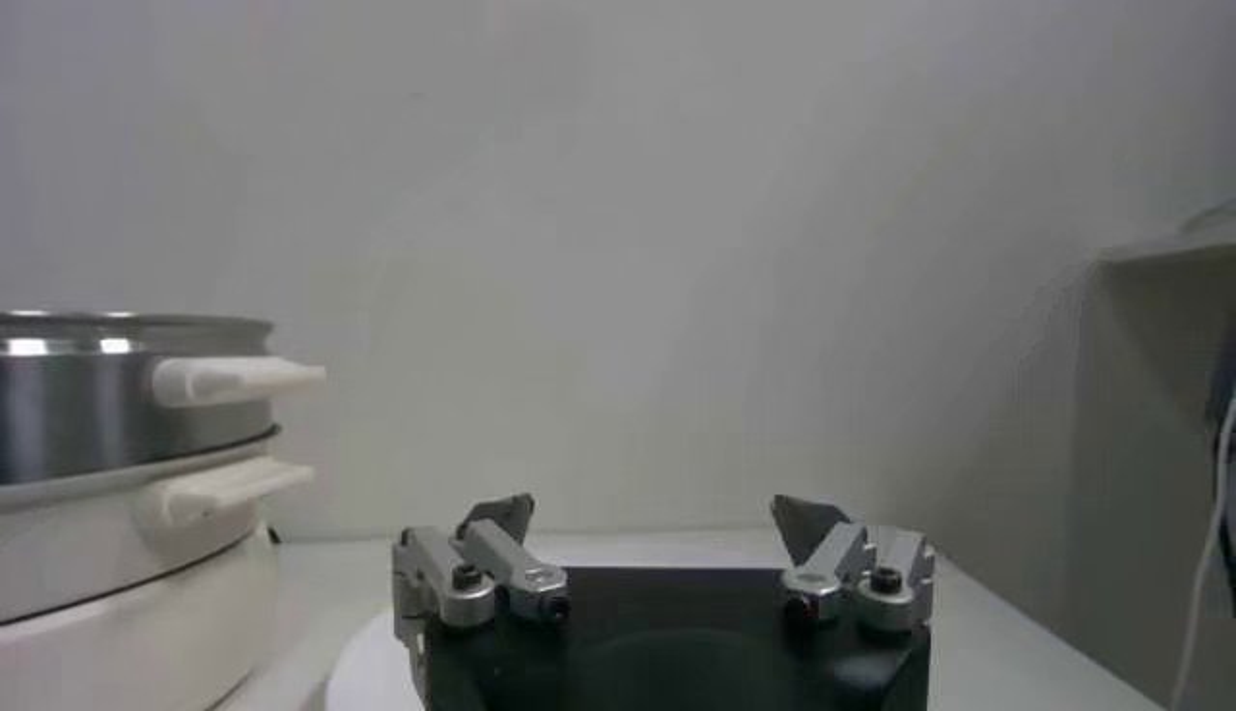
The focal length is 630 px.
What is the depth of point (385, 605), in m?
0.50
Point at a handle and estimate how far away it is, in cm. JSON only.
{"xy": [196, 381], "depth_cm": 32.4}
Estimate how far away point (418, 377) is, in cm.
66.7
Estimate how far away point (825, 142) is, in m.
0.68
